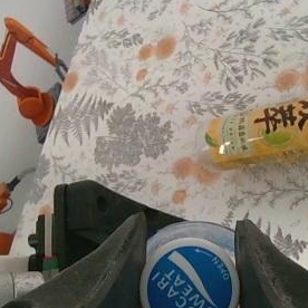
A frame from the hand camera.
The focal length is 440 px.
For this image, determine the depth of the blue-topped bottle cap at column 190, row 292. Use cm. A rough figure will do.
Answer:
12 centimeters.
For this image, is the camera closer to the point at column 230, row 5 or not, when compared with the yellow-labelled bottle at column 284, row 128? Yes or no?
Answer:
No.
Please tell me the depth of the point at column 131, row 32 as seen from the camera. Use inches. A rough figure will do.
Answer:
29 inches.
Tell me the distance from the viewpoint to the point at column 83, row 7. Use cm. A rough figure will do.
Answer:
93 centimeters.
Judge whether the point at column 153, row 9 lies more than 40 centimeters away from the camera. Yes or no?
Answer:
Yes.
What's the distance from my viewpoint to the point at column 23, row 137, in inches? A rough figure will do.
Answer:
34 inches.
